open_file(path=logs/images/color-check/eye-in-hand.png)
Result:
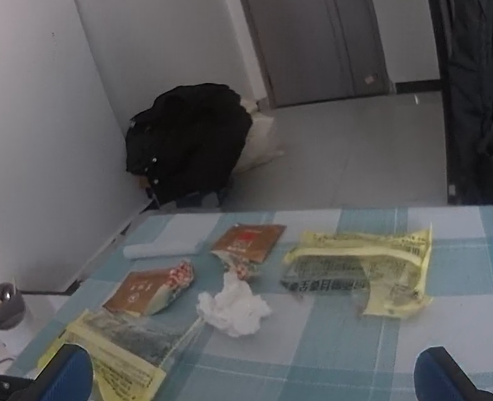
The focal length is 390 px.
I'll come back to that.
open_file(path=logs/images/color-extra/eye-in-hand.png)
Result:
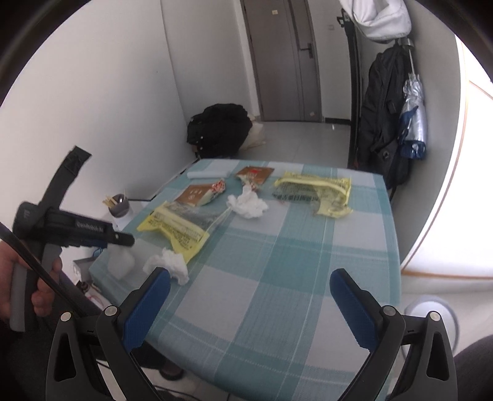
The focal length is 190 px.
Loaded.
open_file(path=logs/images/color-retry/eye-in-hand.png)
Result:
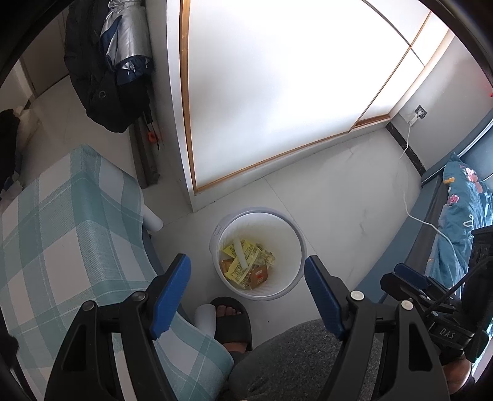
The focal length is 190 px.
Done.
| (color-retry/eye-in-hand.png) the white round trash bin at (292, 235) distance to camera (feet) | 1.3 |
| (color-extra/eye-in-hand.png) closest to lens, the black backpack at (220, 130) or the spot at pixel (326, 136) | black backpack at (220, 130) |
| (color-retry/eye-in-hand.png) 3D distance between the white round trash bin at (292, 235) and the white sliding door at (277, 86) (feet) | 1.0 |
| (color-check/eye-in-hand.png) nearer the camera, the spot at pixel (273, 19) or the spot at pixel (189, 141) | spot at pixel (189, 141) |
